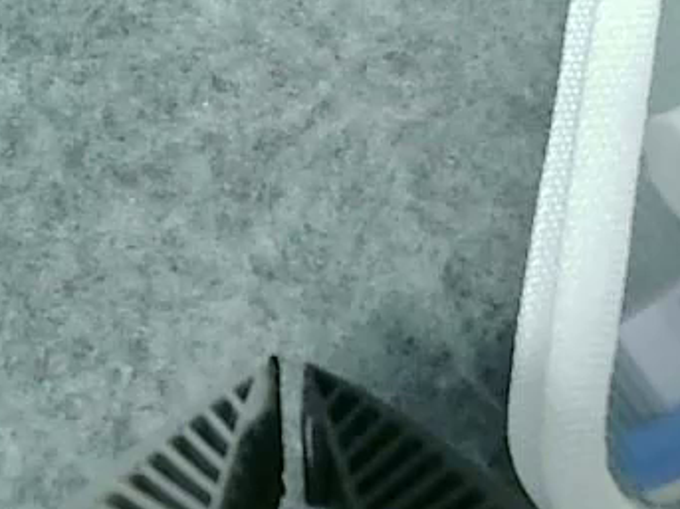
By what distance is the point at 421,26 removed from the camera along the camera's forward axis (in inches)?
6.82

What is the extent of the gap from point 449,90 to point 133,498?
10.1cm

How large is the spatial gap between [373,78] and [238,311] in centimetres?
5.0

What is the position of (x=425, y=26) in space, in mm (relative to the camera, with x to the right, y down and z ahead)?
(16, -44, 173)

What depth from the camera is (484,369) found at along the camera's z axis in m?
0.158

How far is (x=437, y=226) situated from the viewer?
0.164 meters

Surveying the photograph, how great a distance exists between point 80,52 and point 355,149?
2.28 inches

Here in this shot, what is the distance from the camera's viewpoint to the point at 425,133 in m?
0.167

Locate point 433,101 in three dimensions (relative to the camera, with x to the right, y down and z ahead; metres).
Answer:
(0.018, -0.029, 0.170)

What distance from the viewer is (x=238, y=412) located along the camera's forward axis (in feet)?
0.397

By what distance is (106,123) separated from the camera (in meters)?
0.174

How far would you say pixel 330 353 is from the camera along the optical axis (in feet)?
0.527

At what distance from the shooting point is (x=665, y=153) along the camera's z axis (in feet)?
0.510

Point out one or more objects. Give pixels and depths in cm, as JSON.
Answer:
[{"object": "pouch", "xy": [566, 240], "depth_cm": 14.6}]

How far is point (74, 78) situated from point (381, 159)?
6.2 centimetres
